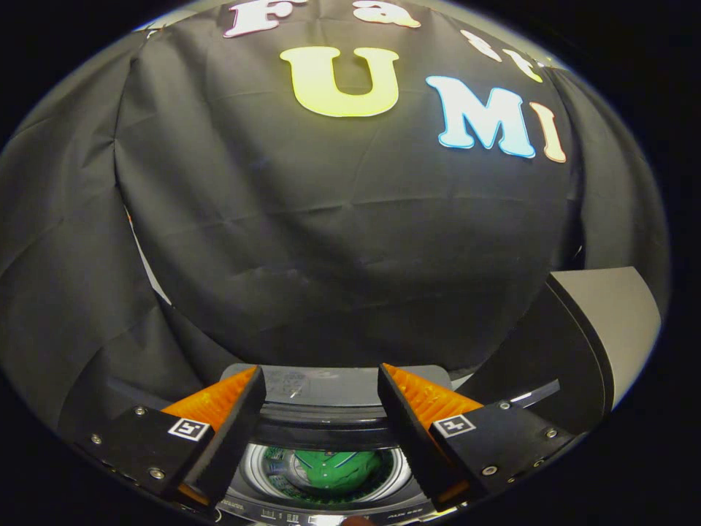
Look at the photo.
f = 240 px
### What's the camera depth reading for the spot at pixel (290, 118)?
0.489 m.

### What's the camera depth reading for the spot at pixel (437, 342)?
0.893 m.

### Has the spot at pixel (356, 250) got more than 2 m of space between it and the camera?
No.

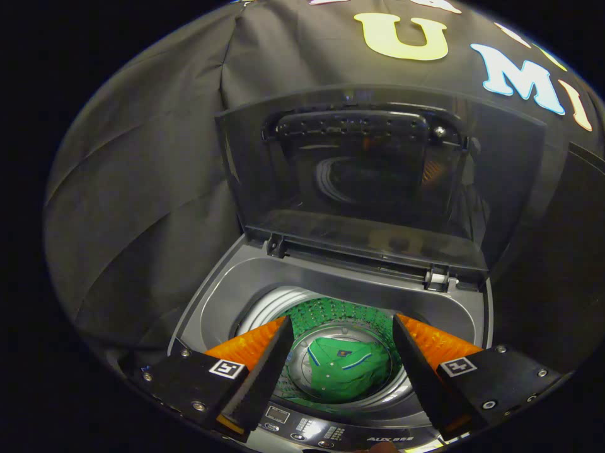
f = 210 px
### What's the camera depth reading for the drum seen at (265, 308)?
0.267 m.

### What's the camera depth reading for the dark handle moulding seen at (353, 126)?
0.154 m.

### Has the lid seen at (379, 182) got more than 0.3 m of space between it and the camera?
No.

